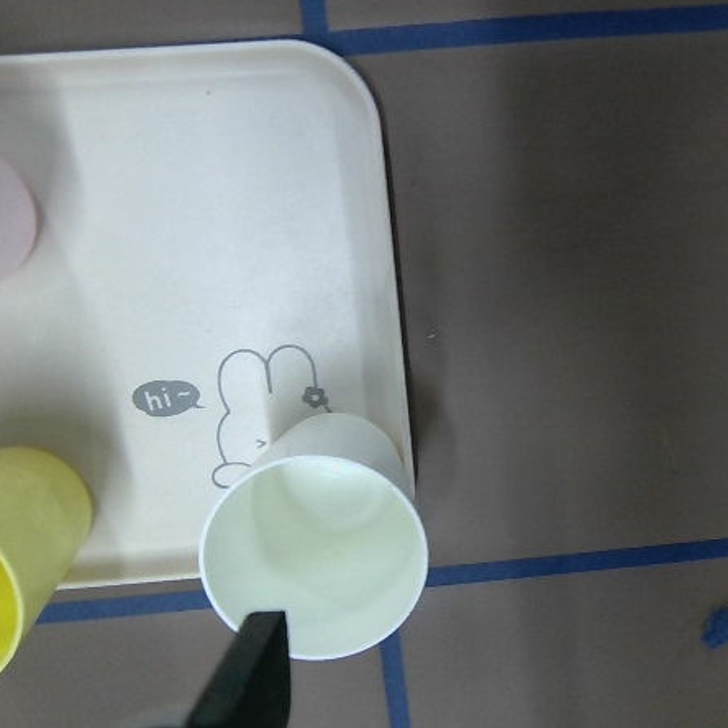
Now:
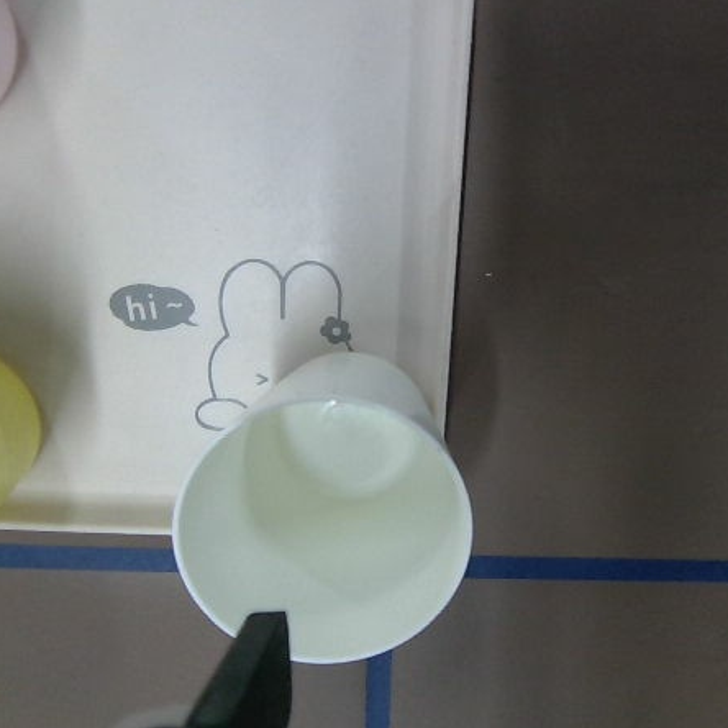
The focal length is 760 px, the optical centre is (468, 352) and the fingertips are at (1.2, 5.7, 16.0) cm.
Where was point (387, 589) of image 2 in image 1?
[373, 598]
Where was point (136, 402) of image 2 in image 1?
[164, 474]
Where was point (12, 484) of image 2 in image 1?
[74, 551]
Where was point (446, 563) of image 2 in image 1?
[415, 573]
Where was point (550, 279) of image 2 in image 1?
[481, 335]
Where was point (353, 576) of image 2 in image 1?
[348, 591]
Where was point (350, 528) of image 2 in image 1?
[346, 554]
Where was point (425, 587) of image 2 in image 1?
[402, 593]
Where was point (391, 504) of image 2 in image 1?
[377, 531]
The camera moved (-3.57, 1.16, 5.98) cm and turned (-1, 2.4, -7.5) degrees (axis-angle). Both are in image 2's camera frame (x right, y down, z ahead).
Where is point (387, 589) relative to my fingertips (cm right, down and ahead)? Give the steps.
Match in image 1: (373, 598)
Lens distortion: small
With the camera's turn undone = (373, 598) rotated by (1, -2.4, 7.5) degrees = (311, 569)
Parallax in x = 311 − 387 = -76 px
Pixels from centre = 311 − 468 = -157 px
Depth = (focal length × move right − pixels from centre × move ahead) / parallax = (760 × (-3.57) − (-157) × 5.98) / (-76) = (-2713.2 − (-938.86)) / (-76) = -1774.34 / (-76) = 23.3 cm
Right of the camera = (x − centre x) × depth / focal length = (387 − 468) × 23.3 / 760 = -2.5 cm
Down from the camera = (y − centre y) × depth / focal length = (589 − 352) × 23.3 / 760 = 7.3 cm
Offset = (right, down, depth) − fingertips = (-2.5, 7.3, 23.3) − (1.2, 5.7, 16.0) = (-3.7, 1.6, 7.3) cm
If I closed now, would that point be between the fingertips? no
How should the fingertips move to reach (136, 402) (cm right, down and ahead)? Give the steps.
Match in image 1: (164, 474)
Lens distortion: small
With the camera's turn undone = (164, 474) rotated by (1, -2.4, 7.5) degrees = (114, 419)
Parallax in x = 114 − 136 = -22 px
Pixels from centre = 114 − 468 = -354 px
Depth = (focal length × move right − pixels from centre × move ahead) / parallax = (760 × (-3.57) − (-354) × 5.98) / (-22) = (-2713.2 − (-2116.92)) / (-22) = -596.28 / (-22) = 27.1 cm
Right of the camera = (x − centre x) × depth / focal length = (136 − 468) × 27.1 / 760 = -11.8 cm
Down from the camera = (y − centre y) × depth / focal length = (402 − 352) × 27.1 / 760 = 1.8 cm
Offset = (right, down, depth) − fingertips = (-11.8, 1.8, 27.1) − (1.2, 5.7, 16.0) = (-13.0, -3.9, 11.1) cm
If I closed now, would that point be between the fingertips? no
